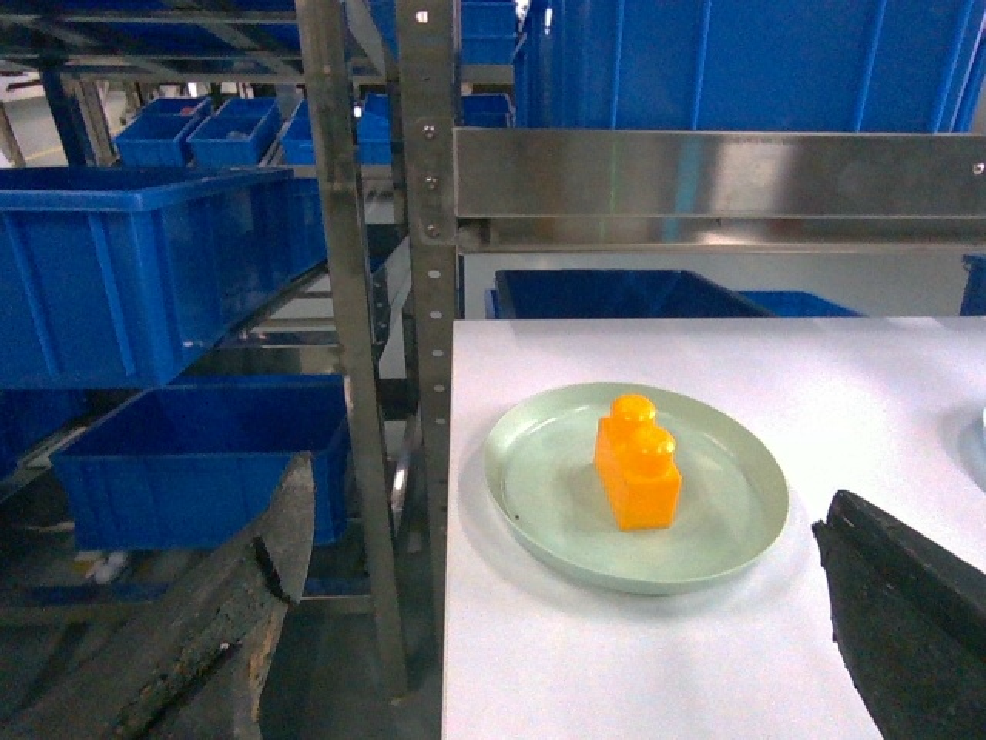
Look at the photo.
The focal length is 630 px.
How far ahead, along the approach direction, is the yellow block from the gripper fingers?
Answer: 19.0 cm
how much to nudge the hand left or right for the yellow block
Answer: 6.4 cm to the right
